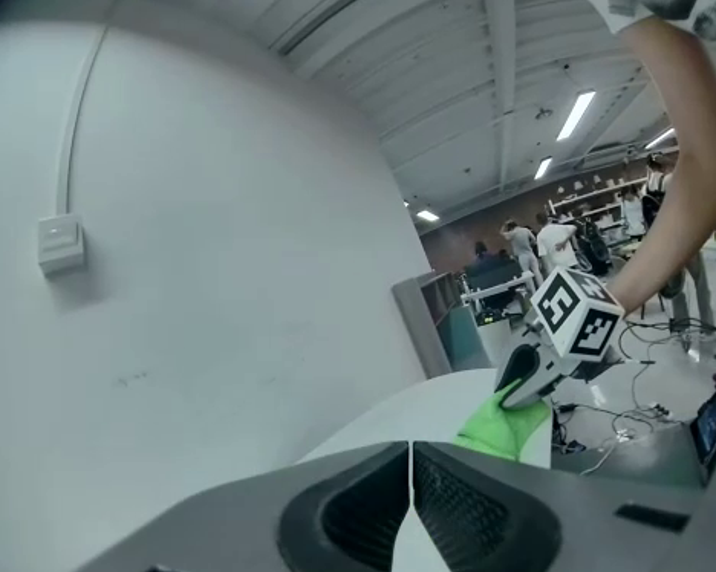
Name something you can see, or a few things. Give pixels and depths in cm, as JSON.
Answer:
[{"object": "cloth", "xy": [504, 425], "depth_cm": 22.5}]

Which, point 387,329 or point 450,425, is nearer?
point 450,425

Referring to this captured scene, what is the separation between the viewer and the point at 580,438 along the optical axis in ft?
2.609

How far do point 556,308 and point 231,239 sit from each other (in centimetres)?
68.6

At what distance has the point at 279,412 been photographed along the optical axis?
1.643ft

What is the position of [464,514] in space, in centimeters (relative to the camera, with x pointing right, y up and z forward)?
(3.3, -7.8, 5.0)

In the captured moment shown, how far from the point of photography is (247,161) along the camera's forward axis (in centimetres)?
72.3

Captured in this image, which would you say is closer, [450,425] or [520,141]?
[450,425]

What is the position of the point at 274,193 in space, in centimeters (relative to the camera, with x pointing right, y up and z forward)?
(-28.4, 31.3, 77.4)

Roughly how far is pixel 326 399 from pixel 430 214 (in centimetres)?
445.7

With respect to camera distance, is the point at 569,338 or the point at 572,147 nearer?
the point at 569,338

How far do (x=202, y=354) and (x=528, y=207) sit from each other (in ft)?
18.539

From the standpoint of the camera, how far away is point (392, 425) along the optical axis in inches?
16.93

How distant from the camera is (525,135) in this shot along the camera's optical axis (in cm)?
279.5

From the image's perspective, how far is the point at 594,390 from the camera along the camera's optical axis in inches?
43.01

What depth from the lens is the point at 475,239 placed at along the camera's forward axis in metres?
4.343

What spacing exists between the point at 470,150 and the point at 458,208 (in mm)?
1650

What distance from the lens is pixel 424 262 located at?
1808 millimetres
